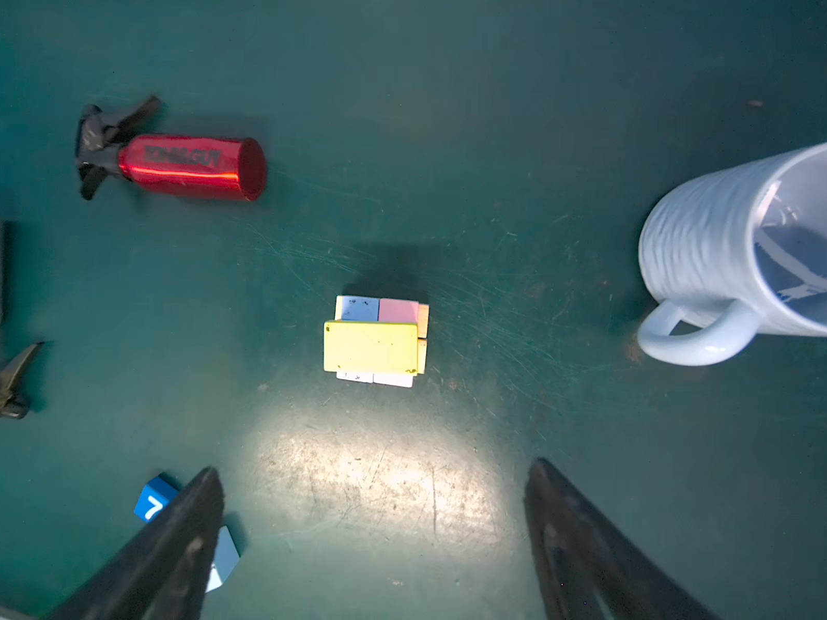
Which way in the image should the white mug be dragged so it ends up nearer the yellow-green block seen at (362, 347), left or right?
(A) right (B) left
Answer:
B
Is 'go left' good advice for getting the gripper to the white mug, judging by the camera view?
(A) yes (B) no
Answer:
B
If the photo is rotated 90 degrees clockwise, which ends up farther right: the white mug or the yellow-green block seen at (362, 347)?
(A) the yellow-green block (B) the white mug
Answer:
B
